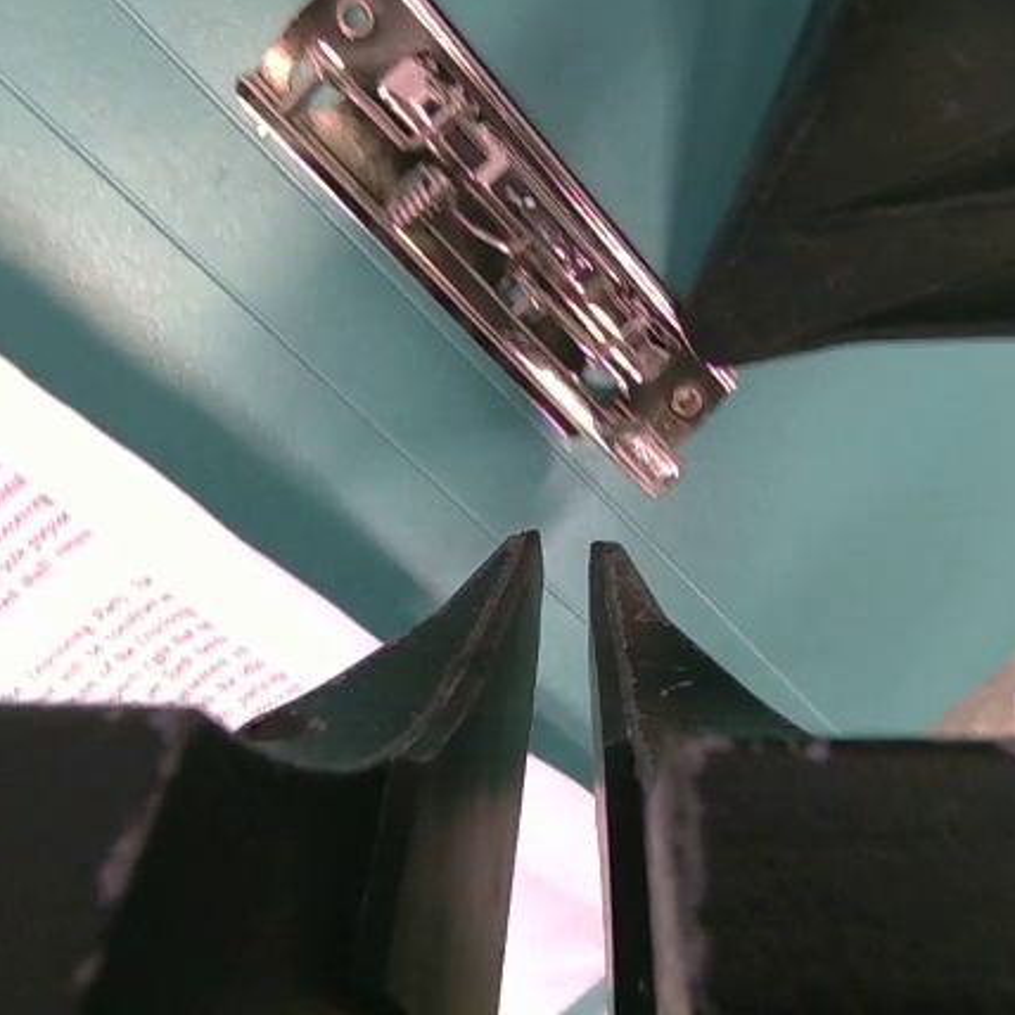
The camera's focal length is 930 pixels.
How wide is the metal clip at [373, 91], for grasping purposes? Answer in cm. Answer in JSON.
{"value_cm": 3.1}
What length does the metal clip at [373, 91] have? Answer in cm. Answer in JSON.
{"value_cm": 10.3}
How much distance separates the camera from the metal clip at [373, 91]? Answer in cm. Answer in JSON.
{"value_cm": 15.0}
